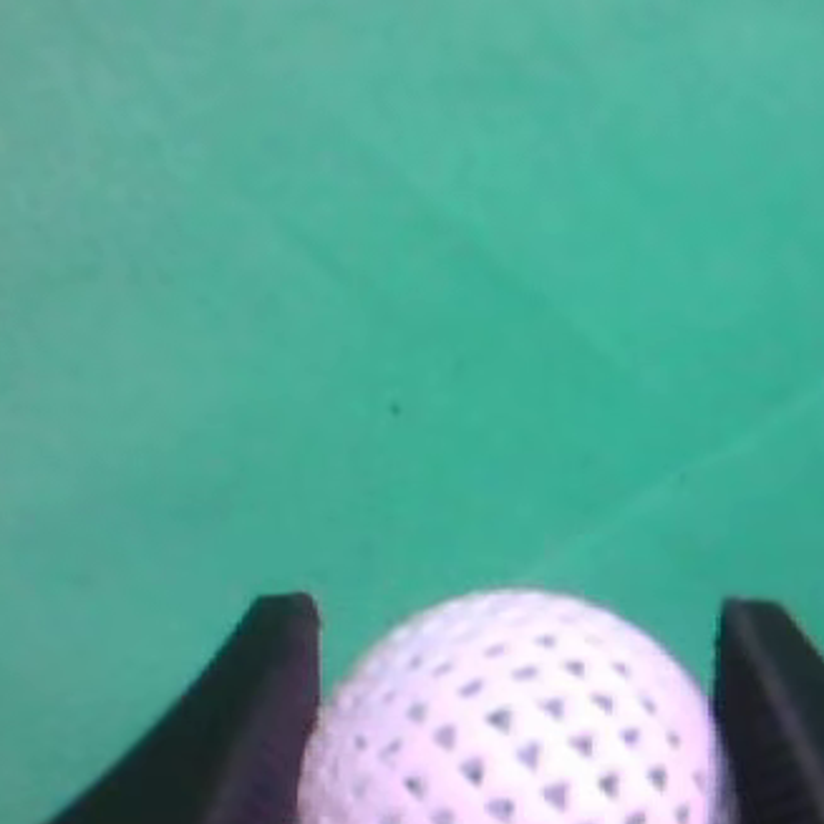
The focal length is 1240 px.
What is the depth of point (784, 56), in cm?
15.5
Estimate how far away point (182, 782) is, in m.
0.08
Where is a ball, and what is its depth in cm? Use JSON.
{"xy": [517, 817], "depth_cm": 9.3}
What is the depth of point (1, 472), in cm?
15.0
